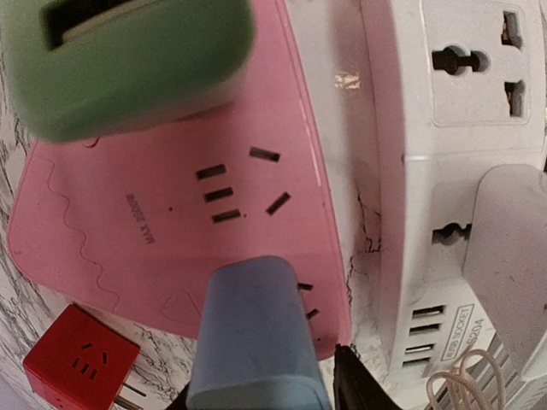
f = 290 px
Operator question: how far should I jog the arm left/right and up/down to center on the long white socket strip near 458,64 (metres)?
0.045 m right, then 0.097 m up
Give me the range from the camera to the long white socket strip near 458,64. (Unit: metres)
about 0.057 m
